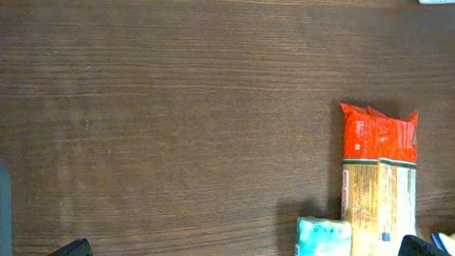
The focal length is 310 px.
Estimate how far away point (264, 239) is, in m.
0.333
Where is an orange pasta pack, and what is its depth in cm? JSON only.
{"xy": [381, 145], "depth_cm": 33.2}
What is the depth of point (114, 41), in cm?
32.8
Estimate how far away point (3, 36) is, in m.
0.308
